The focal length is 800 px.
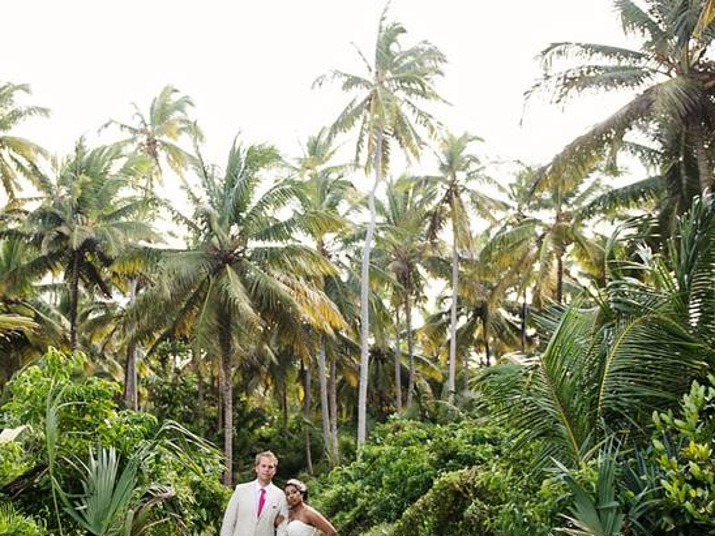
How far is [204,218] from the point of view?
67.6ft

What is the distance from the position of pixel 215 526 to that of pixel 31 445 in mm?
2289

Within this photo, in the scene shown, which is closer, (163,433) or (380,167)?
(163,433)

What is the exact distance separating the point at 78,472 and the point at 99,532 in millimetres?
873

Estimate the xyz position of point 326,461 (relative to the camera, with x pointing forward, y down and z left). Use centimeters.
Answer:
(2699, 662, 106)

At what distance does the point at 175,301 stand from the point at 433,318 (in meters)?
16.6

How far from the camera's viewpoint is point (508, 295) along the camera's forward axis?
116 feet

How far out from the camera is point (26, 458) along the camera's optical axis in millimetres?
8203

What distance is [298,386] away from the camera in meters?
35.4

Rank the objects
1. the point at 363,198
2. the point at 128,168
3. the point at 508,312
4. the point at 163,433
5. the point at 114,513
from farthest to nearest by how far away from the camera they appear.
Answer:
1. the point at 508,312
2. the point at 363,198
3. the point at 128,168
4. the point at 163,433
5. the point at 114,513

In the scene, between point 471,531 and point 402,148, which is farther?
point 402,148

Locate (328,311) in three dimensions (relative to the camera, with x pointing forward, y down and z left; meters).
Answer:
(21.33, 1.16, 0.80)

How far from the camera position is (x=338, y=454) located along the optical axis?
27.2 metres

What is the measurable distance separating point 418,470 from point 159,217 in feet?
39.4

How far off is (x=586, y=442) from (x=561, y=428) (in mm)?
280

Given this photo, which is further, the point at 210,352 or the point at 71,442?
the point at 210,352

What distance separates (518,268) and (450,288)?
508 cm

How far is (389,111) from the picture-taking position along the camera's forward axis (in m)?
23.4

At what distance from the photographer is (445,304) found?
114ft

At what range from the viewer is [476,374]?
850 centimetres

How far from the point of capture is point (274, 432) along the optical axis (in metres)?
32.4

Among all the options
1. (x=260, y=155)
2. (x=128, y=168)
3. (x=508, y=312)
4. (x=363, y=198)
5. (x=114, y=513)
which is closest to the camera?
(x=114, y=513)

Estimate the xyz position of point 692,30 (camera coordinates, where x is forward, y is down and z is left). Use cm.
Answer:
(1578, -440, -622)
